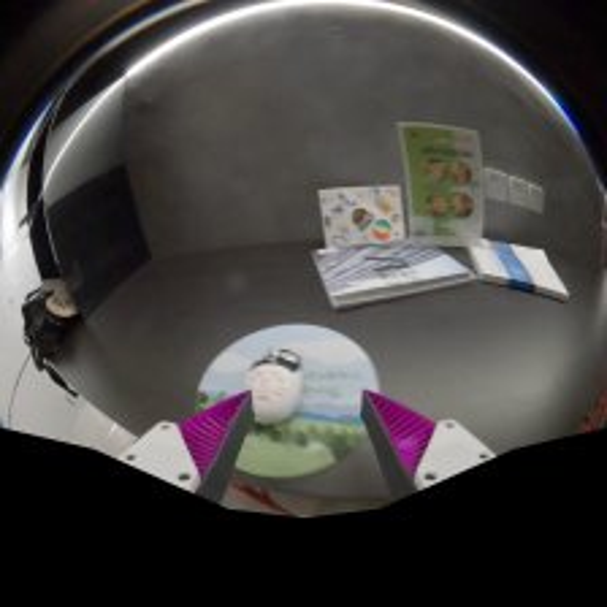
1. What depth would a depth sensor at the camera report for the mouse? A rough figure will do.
0.22 metres
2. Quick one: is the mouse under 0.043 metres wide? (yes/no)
no
